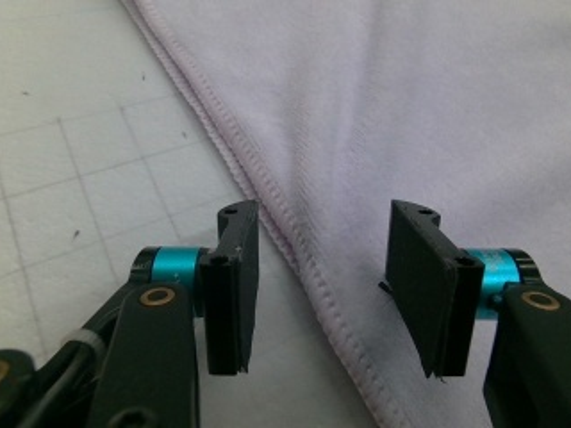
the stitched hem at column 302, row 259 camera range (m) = 0.117
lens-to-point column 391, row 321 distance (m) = 0.109
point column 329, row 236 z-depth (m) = 0.124
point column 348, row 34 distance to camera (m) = 0.185
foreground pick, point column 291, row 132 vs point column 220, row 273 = point column 220, row 273
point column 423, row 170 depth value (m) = 0.147
